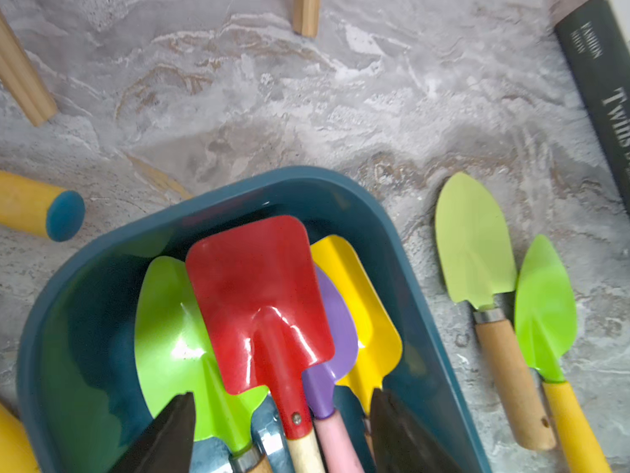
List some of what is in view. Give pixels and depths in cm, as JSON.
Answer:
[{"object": "red shovel", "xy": [258, 303], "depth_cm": 15.3}]

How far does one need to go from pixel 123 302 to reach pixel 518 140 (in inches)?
13.41

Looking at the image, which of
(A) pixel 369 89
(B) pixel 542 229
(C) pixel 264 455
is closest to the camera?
(C) pixel 264 455

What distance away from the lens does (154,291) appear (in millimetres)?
143

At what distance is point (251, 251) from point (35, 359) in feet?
0.307

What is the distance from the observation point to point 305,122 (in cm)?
20.7

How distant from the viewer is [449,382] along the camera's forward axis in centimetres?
14.6

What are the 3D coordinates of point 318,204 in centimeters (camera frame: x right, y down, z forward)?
(0.1, -1.6, 15.3)

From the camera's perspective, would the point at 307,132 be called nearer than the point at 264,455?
No

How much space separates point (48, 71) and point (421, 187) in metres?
0.260

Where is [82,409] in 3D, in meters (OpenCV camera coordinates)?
(-0.099, 0.069, 0.108)

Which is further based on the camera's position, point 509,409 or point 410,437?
point 509,409

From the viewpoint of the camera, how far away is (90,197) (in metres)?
0.151

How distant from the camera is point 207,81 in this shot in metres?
0.183

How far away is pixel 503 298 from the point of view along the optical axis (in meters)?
0.257

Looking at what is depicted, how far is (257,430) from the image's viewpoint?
0.169 meters

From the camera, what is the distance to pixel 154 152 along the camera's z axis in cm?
16.7

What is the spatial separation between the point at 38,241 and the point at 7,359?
0.196ft
